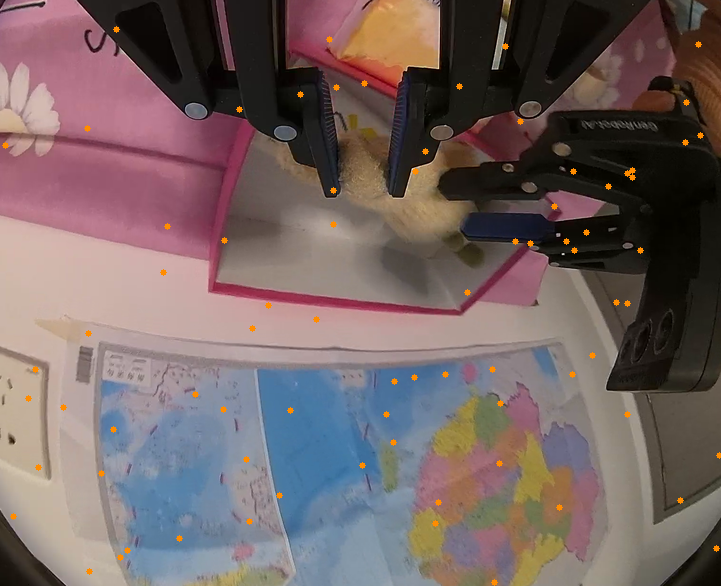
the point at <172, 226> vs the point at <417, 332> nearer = the point at <172, 226>
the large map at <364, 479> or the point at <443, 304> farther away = the point at <443, 304>
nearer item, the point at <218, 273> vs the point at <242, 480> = the point at <242, 480>
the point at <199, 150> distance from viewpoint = 7.7 inches
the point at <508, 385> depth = 16.0 inches
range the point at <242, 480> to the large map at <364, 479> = 4.0 inches
